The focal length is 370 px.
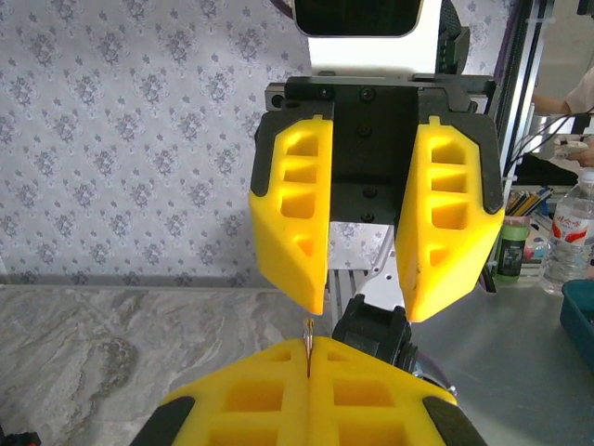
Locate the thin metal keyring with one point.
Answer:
(308, 335)

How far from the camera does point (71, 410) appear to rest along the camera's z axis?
45.5 centimetres

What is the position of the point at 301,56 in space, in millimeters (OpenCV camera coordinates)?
(-1, -274, 594)

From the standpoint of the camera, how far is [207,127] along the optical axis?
647 millimetres

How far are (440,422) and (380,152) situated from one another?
0.381 feet

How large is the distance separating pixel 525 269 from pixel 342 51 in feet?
2.44

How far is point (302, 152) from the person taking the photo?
13.1cm

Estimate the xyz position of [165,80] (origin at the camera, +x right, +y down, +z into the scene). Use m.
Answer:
(-0.232, -0.244, 0.617)

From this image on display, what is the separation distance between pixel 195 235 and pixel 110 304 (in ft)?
0.64

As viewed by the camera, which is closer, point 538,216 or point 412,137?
point 412,137

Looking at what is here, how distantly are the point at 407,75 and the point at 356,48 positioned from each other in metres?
0.03

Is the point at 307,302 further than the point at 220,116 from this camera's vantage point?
No

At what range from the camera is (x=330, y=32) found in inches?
5.19

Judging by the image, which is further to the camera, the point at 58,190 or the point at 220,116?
the point at 58,190

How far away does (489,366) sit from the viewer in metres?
0.51

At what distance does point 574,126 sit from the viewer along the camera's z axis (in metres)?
0.58

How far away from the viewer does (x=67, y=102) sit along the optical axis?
25.10 inches

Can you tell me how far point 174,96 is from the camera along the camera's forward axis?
628 mm
